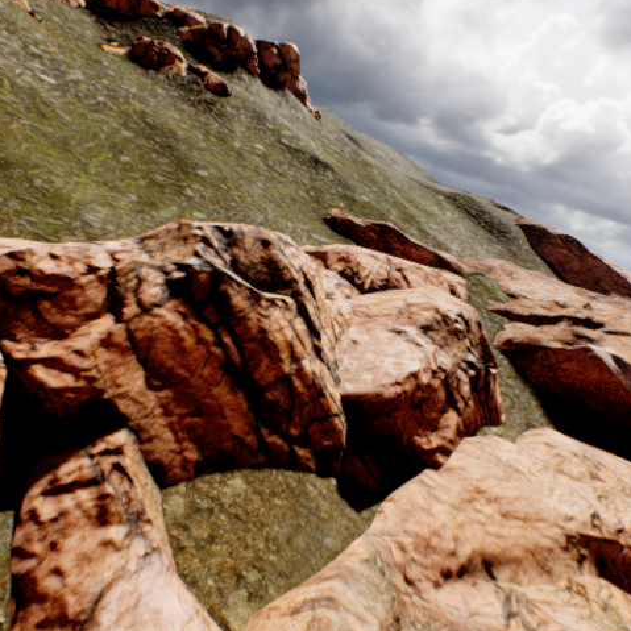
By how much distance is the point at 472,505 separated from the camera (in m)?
20.5

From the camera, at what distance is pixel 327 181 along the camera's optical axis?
52.6m

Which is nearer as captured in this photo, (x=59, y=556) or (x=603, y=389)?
(x=59, y=556)

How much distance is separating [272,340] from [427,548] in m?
11.4

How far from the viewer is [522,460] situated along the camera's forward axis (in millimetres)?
24563

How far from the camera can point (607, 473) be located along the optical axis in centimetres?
2598

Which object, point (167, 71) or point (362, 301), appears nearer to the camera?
point (362, 301)

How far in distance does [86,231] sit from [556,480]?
3106 centimetres

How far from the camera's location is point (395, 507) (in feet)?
66.1

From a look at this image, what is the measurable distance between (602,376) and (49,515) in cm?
3828

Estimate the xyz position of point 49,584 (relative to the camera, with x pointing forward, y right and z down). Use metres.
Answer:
(13.28, -7.44, 7.53)

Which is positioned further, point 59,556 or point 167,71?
point 167,71

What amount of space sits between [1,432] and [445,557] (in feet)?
58.2

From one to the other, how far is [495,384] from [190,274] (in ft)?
71.2

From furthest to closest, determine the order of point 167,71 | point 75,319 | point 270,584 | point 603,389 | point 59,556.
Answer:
point 167,71 > point 603,389 > point 75,319 > point 270,584 > point 59,556

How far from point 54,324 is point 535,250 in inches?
3089

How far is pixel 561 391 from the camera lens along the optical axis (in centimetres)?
3735

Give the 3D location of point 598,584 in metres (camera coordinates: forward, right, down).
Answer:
(19.70, 13.46, 12.63)

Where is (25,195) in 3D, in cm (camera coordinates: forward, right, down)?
(2539, -1647, -702)

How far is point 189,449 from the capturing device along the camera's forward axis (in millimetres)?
17700

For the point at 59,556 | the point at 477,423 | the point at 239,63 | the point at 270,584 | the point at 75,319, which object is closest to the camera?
the point at 59,556

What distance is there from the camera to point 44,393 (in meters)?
15.6

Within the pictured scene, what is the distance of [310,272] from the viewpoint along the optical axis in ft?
82.2
